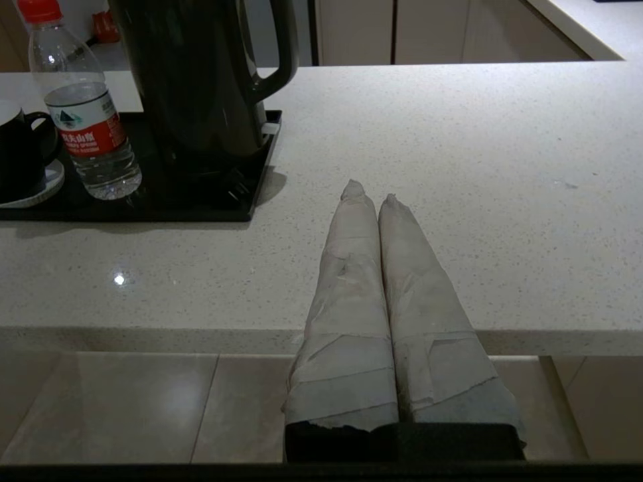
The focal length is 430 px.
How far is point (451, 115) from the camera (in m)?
0.610
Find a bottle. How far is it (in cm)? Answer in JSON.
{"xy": [61, 59], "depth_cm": 40.7}
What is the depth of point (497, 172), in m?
0.507
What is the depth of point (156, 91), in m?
0.446
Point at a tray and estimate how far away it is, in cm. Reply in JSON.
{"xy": [220, 199], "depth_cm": 46.5}
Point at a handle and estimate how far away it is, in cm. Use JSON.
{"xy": [267, 86], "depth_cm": 48.4}
